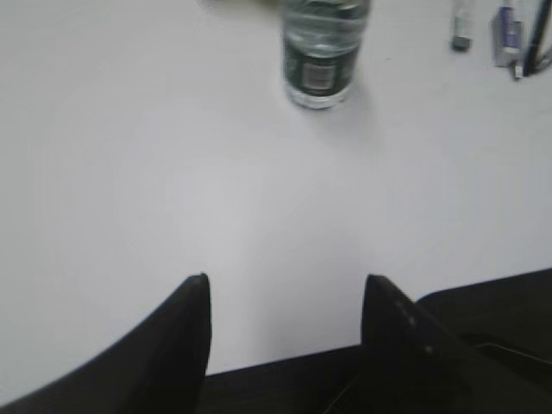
**How far sideways must you move the gripper to be aligned with the bottle near (323,30)?**
right 2.4 cm

**Advance the TCP 10 cm along its approach direction: would it remain short of the bottle near (323,30)?**
yes

